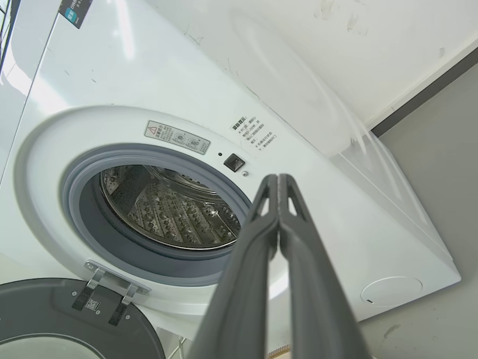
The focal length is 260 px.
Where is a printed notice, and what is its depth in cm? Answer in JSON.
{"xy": [249, 126], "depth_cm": 31.0}
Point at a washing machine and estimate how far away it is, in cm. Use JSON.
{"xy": [121, 120], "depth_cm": 33.4}
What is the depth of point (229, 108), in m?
0.30
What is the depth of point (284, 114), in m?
0.32
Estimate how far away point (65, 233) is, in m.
0.48
